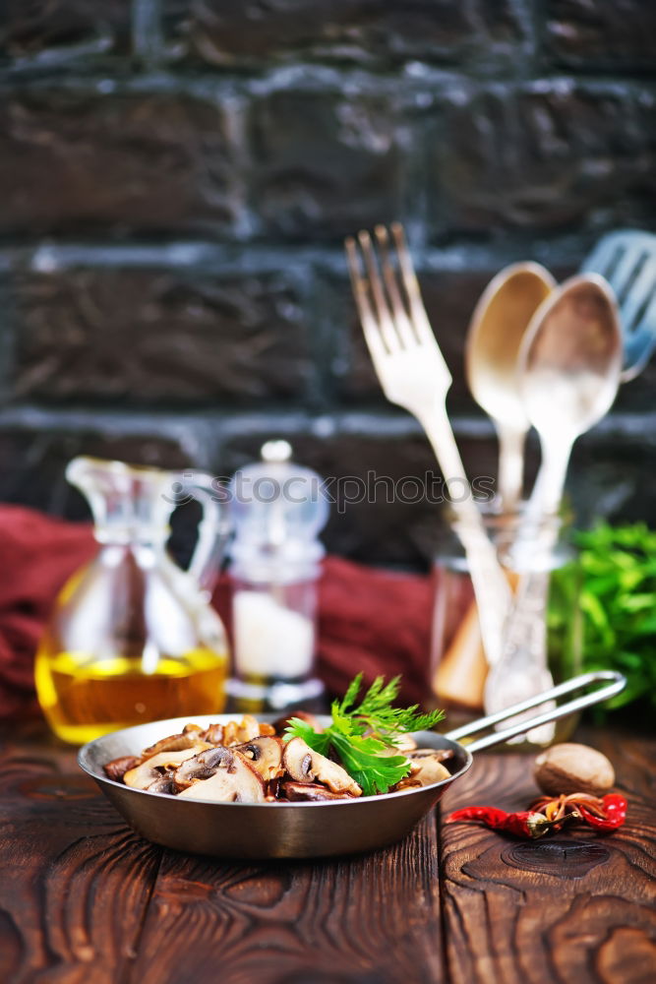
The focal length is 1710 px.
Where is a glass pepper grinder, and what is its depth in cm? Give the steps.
Position in the image: (275, 581)
Edges: (273, 708), (277, 441)
Apparent size = sqrt((277 - 273)^2 + (708 - 441)^2) = 267 px
Real size ≈ 12.2 cm
Distance = focal length * real size / apparent size = 1710 * 12.2 / 267 = 78.1 cm
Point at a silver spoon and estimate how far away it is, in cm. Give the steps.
Position in the image: (560, 415)
Edges: (532, 738), (587, 274)
Apparent size = sqrt((587 - 532)^2 + (738 - 274)^2) = 467 px
Real size ≈ 20.2 cm
Distance = focal length * real size / apparent size = 1710 * 20.2 / 467 = 74.0 cm
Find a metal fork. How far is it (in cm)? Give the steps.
Position in the image: (423, 399)
Edges: (368, 234), (498, 659)
Apparent size = sqrt((498 - 368)^2 + (659 - 234)^2) = 444 px
Real size ≈ 19.5 cm
Distance = focal length * real size / apparent size = 1710 * 19.5 / 444 = 75.1 cm
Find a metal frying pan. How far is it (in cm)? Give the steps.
Position in the image: (306, 817)
Edges: (129, 821), (625, 683)
Apparent size = sqrt((625 - 129)^2 + (821 - 683)^2) = 515 px
Real size ≈ 17.4 cm
Distance = focal length * real size / apparent size = 1710 * 17.4 / 515 = 57.8 cm
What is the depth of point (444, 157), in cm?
89.2
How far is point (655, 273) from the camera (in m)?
0.77
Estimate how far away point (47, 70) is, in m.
0.90
